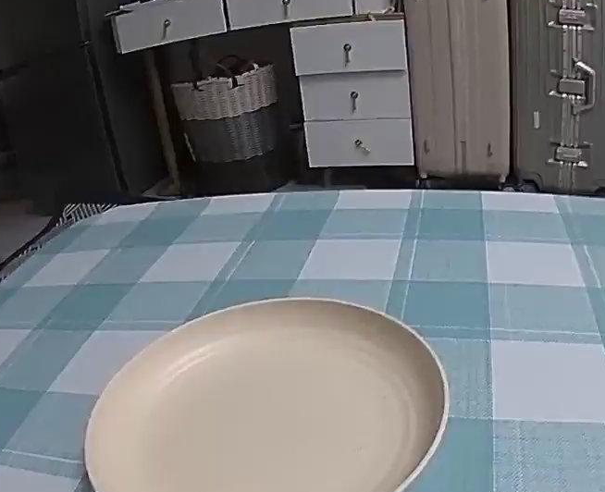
Q: Range to the spot at (x=114, y=178)?
a) 0.91 m b) 2.06 m c) 0.61 m d) 1.37 m
A: b
Q: How far does the spot at (x=149, y=439) lie from the point of view of this shot?
a) 0.30 m b) 0.16 m c) 0.05 m d) 0.09 m
A: a
Q: Which is the more distant of the spot at (x=393, y=283) and the spot at (x=493, y=473)?
a) the spot at (x=393, y=283) b) the spot at (x=493, y=473)
A: a
